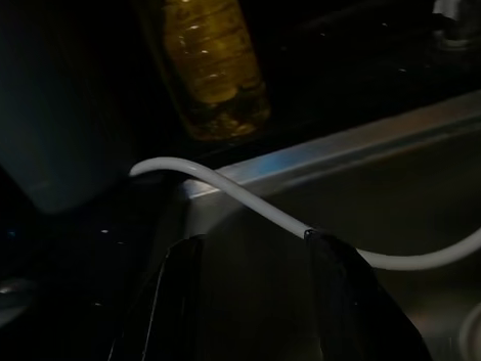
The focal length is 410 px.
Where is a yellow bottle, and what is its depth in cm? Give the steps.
Position in the image: (207, 44)
Edges: (166, 52), (247, 29)
Size in the image = sqrt((247 - 166)**2 + (52 - 29)**2) = 84 px
Physical size ~ 7.0 cm
Distance = focal length * physical size / size in the image = 410 * 7.0 / 84 = 34.2 cm
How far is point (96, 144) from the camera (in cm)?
33.1
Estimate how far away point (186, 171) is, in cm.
33.6
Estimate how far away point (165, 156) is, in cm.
35.1
